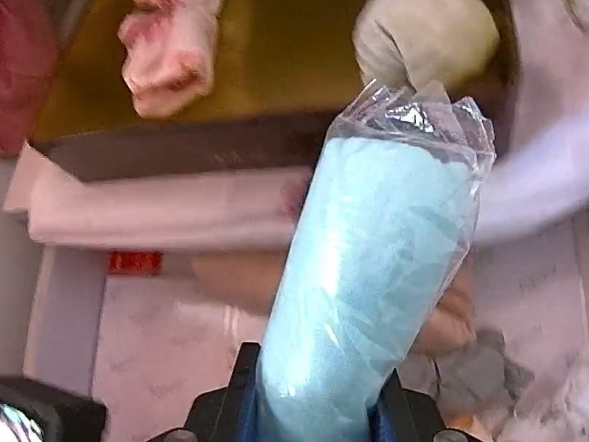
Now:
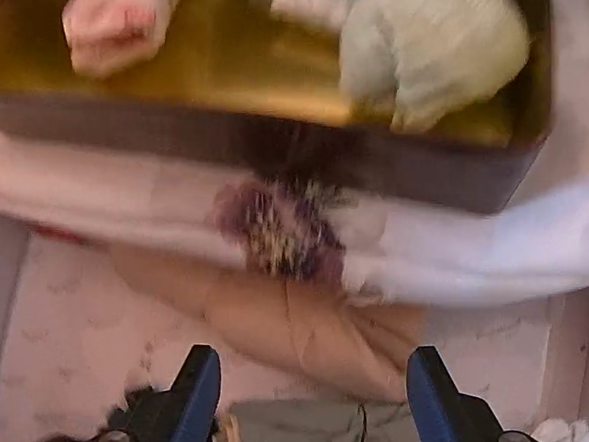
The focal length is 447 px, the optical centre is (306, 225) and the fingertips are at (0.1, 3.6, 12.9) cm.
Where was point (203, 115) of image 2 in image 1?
[258, 129]
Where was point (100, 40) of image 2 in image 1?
[160, 87]
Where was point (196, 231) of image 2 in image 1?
[268, 223]
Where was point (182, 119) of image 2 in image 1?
[239, 137]
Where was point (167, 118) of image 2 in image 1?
[227, 138]
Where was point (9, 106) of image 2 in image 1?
[85, 153]
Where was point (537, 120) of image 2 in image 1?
[515, 80]
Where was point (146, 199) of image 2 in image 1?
[222, 206]
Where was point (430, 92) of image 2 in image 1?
[429, 73]
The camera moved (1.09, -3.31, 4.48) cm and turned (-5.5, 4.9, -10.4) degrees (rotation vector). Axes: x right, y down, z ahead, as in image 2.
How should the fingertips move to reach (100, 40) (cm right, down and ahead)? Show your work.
In image 1: (160, 87)
Lens distortion: too large to triangulate
Estimated depth ≈ 18.7 cm
Right of the camera ≈ -10.0 cm
Down from the camera ≈ -9.0 cm
From the fingertips = (right, down, depth) − fingertips = (-10.0, -9.0, 18.7) − (0.1, 3.6, 12.9) = (-10.1, -12.6, 5.8) cm
Between the fingers? no
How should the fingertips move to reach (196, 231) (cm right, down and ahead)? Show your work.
In image 1: (268, 223)
Lens distortion: small
Corrected for the turn = (268, 223) rotated by (5.5, -4.9, 10.4) degrees = (234, 169)
Shift in y = 169 − 231 = -62 px
Pixels from centre = 169 − 225 = -56 px
Depth = (focal length × move down − pixels from centre × move ahead) ÷ shift = (447 × (-3.31) − (-56) × 4.48) ÷ (-62) = (-1479.57 − (-250.88)) ÷ (-62) = -1228.69 ÷ (-62) = 19.8 cm
Right of the camera = (x − centre x) × depth ÷ focal length = (196 − 306) × 19.8 ÷ 447 = -4.9 cm
Down from the camera = (y − centre y) × depth ÷ focal length = (231 − 225) × 19.8 ÷ 447 = 0.3 cm
From the fingertips = (right, down, depth) − fingertips = (-4.9, 0.3, 19.8) − (0.1, 3.6, 12.9) = (-5.0, -3.3, 6.9) cm
Between the fingers? no
